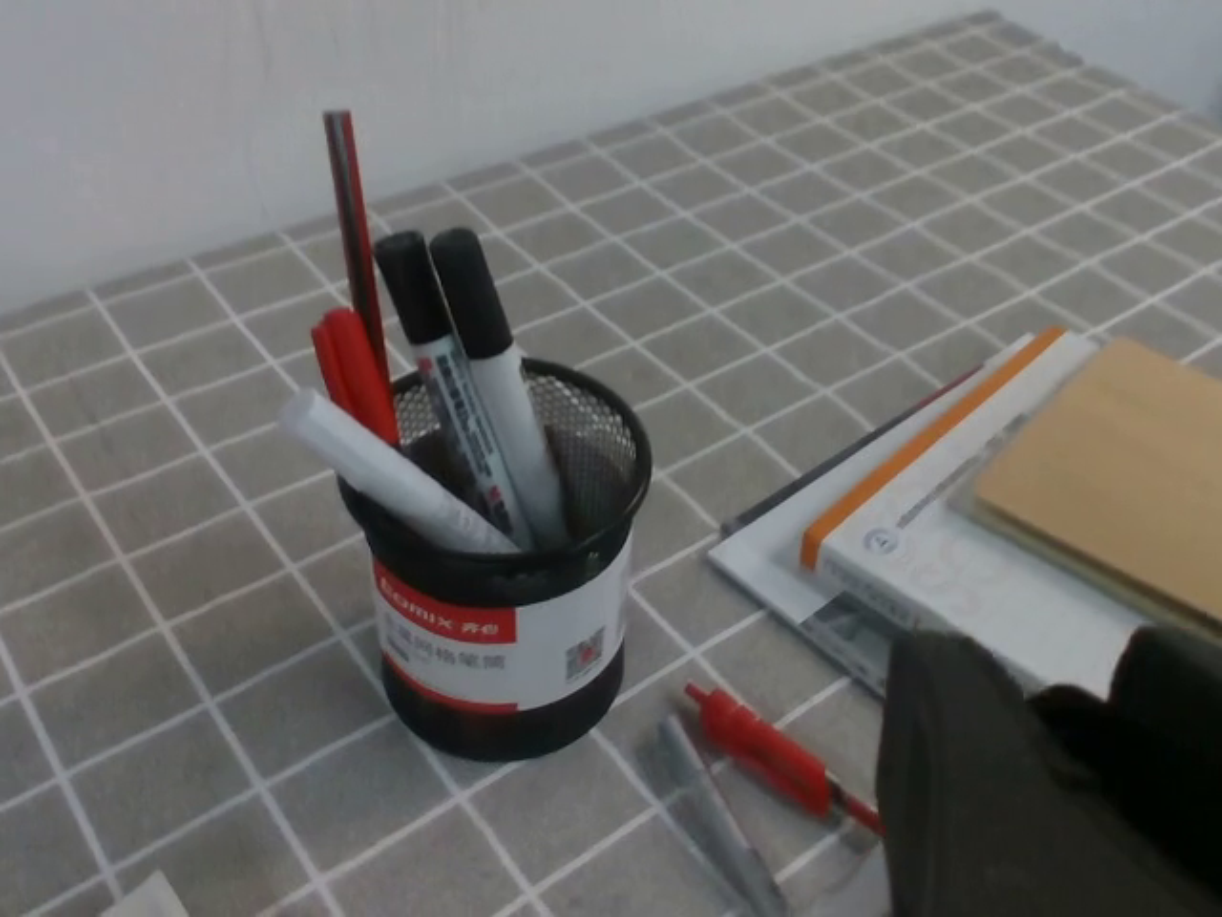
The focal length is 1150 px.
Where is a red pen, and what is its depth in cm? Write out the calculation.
Location: (732, 725)
Opposite edges: (768, 781), (795, 744)
Apparent size = √((795 − 768)² + (781 − 744)²) = 46 px
Physical size ≈ 1.4 cm
Distance = focal length × physical size / apparent size = 1150 × 1.4 / 46 = 35.0 cm
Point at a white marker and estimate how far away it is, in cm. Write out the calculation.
Location: (363, 459)
Opposite edges: (382, 503), (412, 463)
Apparent size = √((412 − 382)² + (503 − 463)²) = 50 px
Physical size ≈ 1.4 cm
Distance = focal length × physical size / apparent size = 1150 × 1.4 / 50 = 32.2 cm
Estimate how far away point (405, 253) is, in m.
0.328
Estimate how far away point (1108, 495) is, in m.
0.428
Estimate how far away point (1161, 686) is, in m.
0.106
